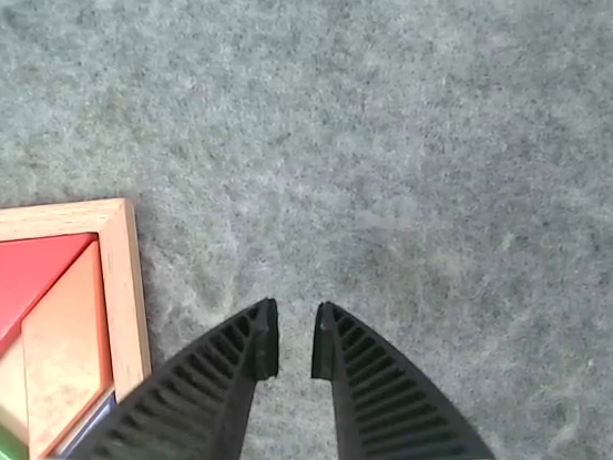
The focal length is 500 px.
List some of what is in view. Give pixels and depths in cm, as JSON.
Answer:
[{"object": "square wooden tray", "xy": [121, 283], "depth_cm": 16.4}]

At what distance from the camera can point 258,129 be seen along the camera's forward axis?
0.580 ft

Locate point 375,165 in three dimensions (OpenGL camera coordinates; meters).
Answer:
(0.024, 0.023, -0.177)

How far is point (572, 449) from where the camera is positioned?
0.173m

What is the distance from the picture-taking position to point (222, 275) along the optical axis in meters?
0.173

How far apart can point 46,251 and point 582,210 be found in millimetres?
184

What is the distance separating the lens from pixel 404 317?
0.175 m

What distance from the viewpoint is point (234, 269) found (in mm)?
173

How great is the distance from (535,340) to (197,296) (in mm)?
120

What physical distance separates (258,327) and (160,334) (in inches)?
2.64

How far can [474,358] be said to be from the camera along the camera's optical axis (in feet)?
0.572

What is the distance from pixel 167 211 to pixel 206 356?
7.9 cm

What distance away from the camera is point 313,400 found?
17.4 centimetres

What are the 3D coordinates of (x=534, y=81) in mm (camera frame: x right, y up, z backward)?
(82, 53, -180)

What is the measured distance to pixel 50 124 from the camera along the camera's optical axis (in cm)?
17.5
